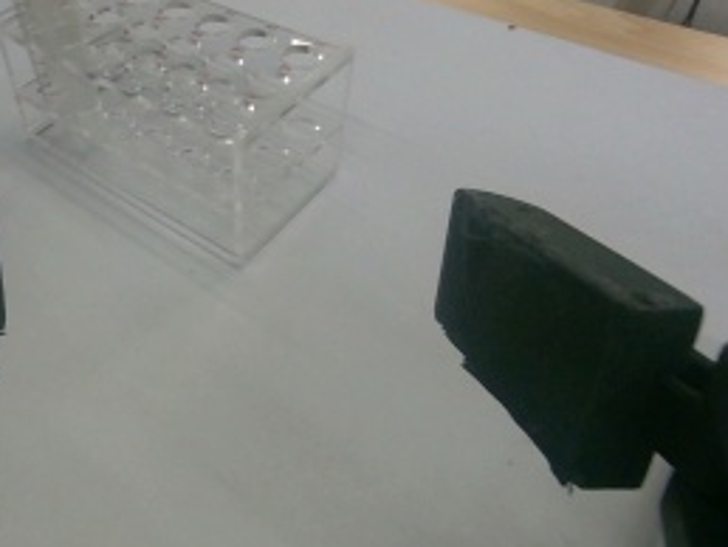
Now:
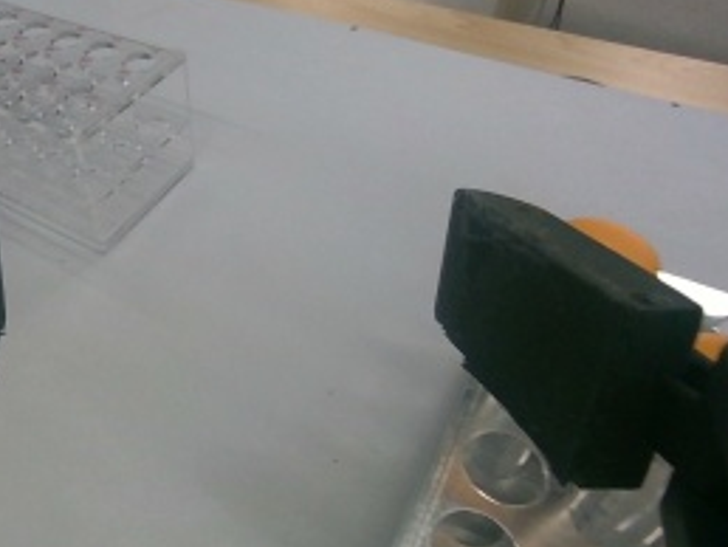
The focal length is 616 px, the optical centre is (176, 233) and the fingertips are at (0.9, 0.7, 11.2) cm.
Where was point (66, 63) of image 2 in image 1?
[215, 52]
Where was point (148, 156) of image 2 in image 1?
[296, 162]
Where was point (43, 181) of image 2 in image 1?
[177, 181]
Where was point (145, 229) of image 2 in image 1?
[283, 243]
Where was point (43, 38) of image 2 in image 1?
[187, 20]
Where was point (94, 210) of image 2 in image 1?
[233, 218]
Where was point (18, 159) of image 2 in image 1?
[147, 152]
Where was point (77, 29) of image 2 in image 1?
[225, 13]
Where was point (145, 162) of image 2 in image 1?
[293, 169]
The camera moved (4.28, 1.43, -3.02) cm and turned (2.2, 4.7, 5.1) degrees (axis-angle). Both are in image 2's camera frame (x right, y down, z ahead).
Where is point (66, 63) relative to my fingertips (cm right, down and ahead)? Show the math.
In image 1: (215, 52)
Lens distortion: small
Without the rotation = (215, 52) rotated by (-2.2, -4.7, -5.1) degrees = (149, 77)
Parallax in x = 149 − 66 = 83 px
Pixels from centre = 149 − 176 = -27 px
Depth = (focal length × move right − pixels from centre × move ahead) / parallax = (616 × 4.28 − (-27) × (-3.02)) / 83 = (2636.48 − 81.54) / 83 = 2554.94 / 83 = 30.8 cm
Right of the camera = (x − centre x) × depth / focal length = (66 − 176) × 30.8 / 616 = -5.5 cm
Down from the camera = (y − centre y) × depth / focal length = (63 − 233) × 30.8 / 616 = -8.5 cm
From the fingertips = (right, down, depth) − fingertips = (-5.5, -8.5, 30.8) − (0.9, 0.7, 11.2) = (-6.4, -9.2, 19.6) cm
Between the fingers? no
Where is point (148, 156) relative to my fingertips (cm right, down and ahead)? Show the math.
In image 1: (296, 162)
Lens distortion: small
Without the rotation = (296, 162) rotated by (-2.2, -4.7, -5.1) degrees = (238, 179)
Parallax in x = 238 − 148 = 90 px
Pixels from centre = 238 − 176 = 62 px
Depth = (focal length × move right − pixels from centre × move ahead) / parallax = (616 × 4.28 − 62 × (-3.02)) / 90 = (2636.48 − (-187.24)) / 90 = 2823.72 / 90 = 31.4 cm
Right of the camera = (x − centre x) × depth / focal length = (148 − 176) × 31.4 / 616 = -1.4 cm
Down from the camera = (y − centre y) × depth / focal length = (156 − 233) × 31.4 / 616 = -3.9 cm
From the fingertips = (right, down, depth) − fingertips = (-1.4, -3.9, 31.4) − (0.9, 0.7, 11.2) = (-2.3, -4.6, 20.2) cm
Between the fingers? no
